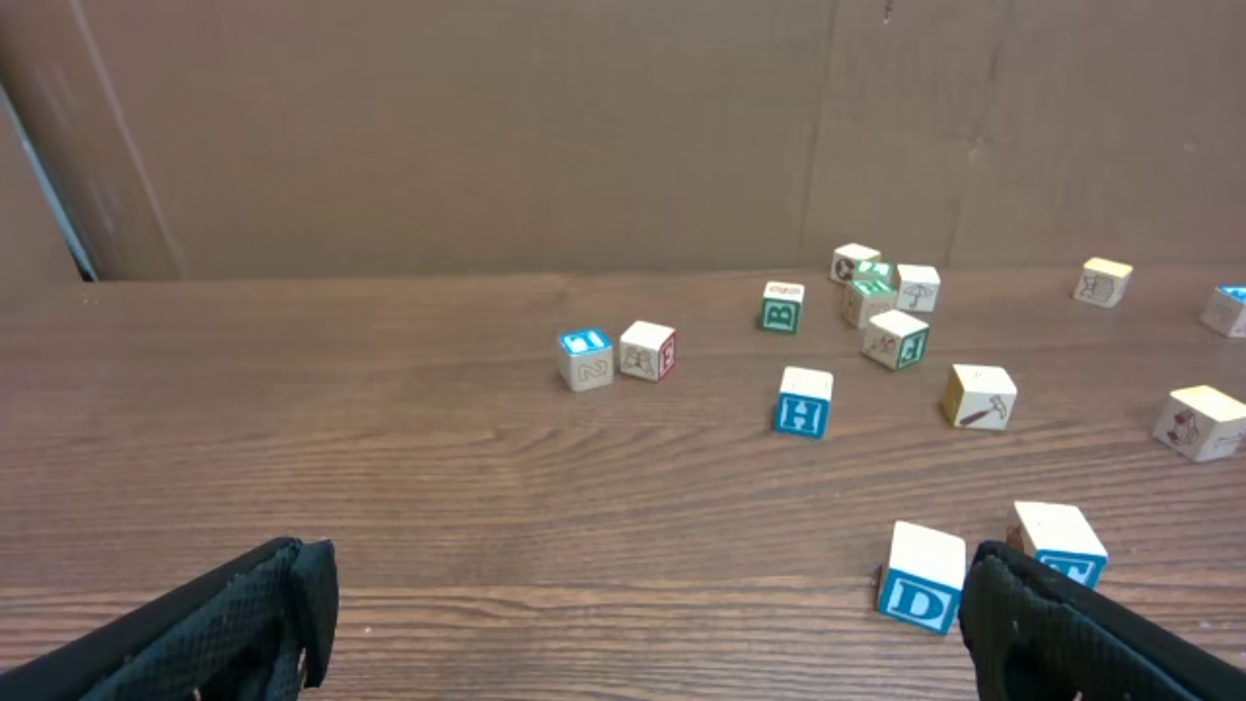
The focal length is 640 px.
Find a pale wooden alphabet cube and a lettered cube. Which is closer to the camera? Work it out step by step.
Pale wooden alphabet cube: pixel (647, 341), depth ≈ 44.0 cm
Lettered cube: pixel (910, 587), depth ≈ 26.6 cm
Depths: 26.6 < 44.0
Closer to the camera: lettered cube
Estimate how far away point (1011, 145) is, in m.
0.561
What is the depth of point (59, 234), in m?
0.631
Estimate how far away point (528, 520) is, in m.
0.331
